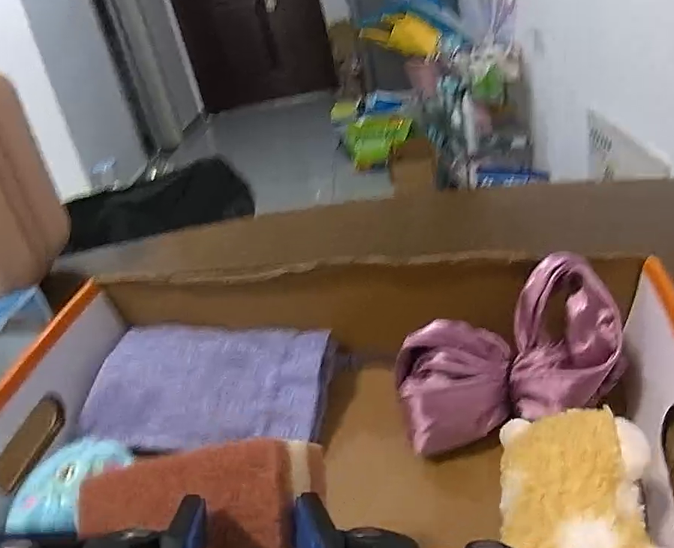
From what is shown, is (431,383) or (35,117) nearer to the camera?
(431,383)

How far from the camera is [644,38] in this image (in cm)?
93.2

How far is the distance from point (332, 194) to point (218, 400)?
2.380m

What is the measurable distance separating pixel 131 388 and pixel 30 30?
2655 mm

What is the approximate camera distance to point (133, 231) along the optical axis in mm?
1149

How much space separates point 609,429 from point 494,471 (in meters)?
0.072

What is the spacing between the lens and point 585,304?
0.240m

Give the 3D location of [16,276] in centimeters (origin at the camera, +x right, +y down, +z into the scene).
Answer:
(-28.7, -0.7, 44.8)

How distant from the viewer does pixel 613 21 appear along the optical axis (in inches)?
41.33

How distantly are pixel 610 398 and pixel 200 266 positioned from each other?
1.138ft

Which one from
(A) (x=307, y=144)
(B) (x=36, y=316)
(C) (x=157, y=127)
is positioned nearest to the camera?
(B) (x=36, y=316)

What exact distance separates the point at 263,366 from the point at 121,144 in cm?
318.9

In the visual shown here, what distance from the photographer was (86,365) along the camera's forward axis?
12.14 inches

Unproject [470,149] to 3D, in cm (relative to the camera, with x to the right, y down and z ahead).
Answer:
(49.0, -46.2, 196.6)

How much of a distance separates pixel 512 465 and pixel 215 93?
477.9 cm

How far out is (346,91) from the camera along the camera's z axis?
4155mm

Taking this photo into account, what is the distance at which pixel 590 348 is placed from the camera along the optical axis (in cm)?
23.5

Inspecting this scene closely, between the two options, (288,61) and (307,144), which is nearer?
(307,144)

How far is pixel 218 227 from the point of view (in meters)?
0.548

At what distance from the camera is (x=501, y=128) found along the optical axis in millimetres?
1942

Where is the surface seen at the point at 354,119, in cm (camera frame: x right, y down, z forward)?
(10.7, -80.3, 283.6)

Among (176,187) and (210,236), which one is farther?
(176,187)

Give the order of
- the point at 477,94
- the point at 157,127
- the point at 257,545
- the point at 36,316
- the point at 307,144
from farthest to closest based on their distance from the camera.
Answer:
the point at 157,127, the point at 307,144, the point at 477,94, the point at 36,316, the point at 257,545
